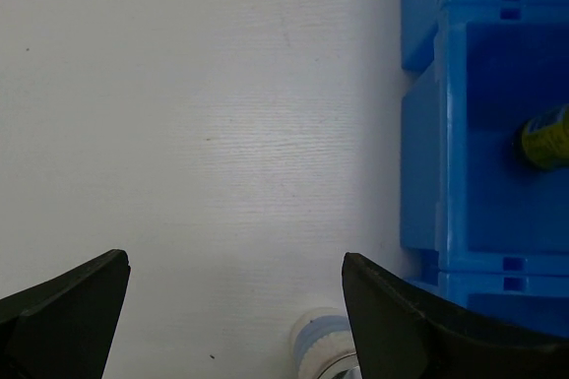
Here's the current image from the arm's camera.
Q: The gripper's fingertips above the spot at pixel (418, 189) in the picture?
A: no
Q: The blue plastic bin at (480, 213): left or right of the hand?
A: right
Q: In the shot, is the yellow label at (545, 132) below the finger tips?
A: no
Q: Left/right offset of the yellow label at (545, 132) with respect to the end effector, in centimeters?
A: right: 21.8 cm
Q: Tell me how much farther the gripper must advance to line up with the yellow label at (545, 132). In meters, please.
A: ~0.140 m
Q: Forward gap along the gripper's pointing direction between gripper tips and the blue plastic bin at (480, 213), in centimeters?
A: ~12.1 cm
